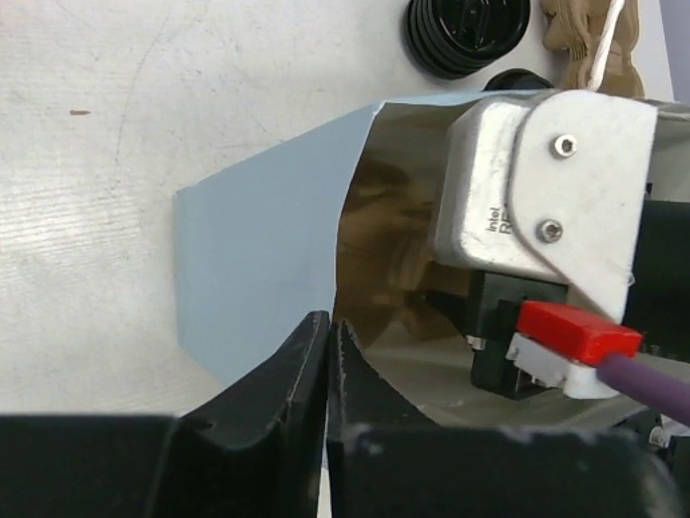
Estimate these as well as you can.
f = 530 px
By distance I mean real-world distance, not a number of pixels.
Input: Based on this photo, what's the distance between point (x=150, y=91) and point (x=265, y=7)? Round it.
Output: Roughly 0.12 m in a straight line.
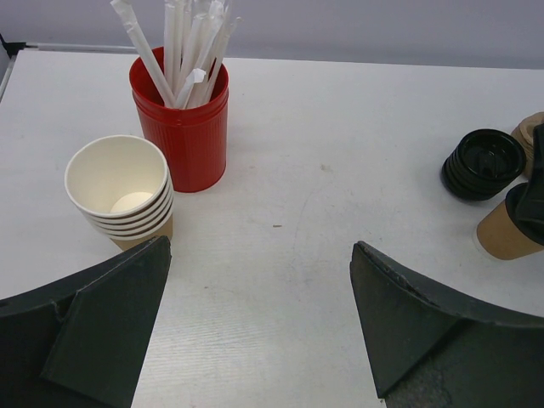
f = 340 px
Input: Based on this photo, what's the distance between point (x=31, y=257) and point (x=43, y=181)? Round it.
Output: Roughly 0.11 m in a straight line.
